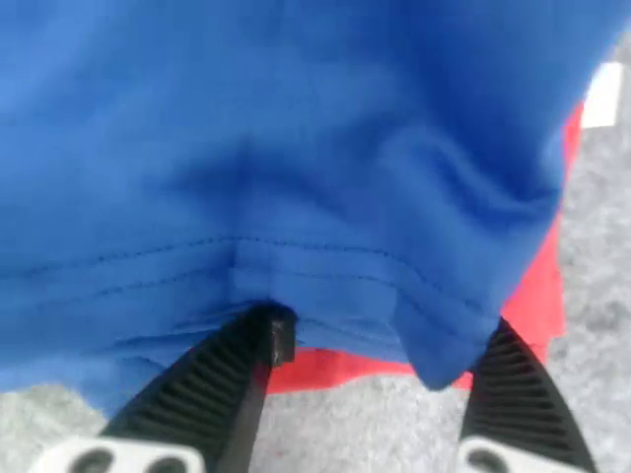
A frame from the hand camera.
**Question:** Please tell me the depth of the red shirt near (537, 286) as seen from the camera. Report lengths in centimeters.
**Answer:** 13.5 cm

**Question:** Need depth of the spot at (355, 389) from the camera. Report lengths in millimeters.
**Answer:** 169 mm

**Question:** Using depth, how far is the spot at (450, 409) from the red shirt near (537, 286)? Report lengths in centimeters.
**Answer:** 6.4 cm

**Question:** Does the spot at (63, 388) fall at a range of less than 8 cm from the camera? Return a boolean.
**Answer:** False

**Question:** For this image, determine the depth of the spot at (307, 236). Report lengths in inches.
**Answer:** 5.0 in

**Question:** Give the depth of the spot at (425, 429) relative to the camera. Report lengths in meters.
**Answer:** 0.174 m

